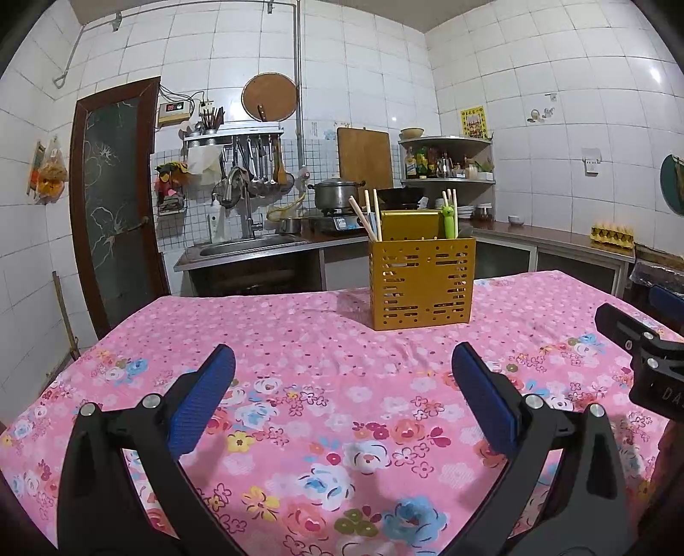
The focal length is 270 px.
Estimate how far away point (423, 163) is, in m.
1.79
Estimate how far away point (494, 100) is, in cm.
145.5
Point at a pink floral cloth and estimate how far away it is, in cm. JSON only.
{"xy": [343, 441], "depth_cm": 18.6}
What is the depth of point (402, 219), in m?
0.41
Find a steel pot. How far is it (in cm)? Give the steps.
Position in the image: (331, 193)
Edges: (336, 178), (338, 208)
Span in the image = sqrt((338 - 336)**2 + (208 - 178)**2) = 30 px
Actual span ~ 15.9 cm
Distance = focal length * actual span / span in the image = 270 * 15.9 / 30 = 143.1 cm
